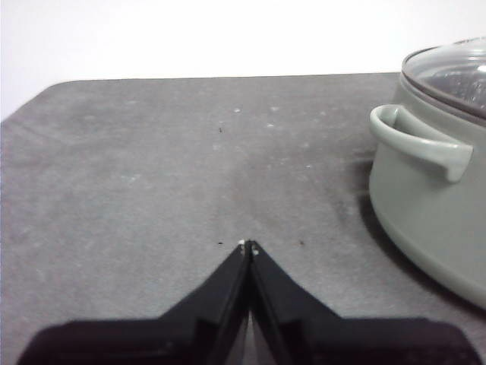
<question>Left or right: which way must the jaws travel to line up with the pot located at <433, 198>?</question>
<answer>Right</answer>
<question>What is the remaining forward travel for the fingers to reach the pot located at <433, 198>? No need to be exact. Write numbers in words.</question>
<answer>Ninety-six millimetres</answer>
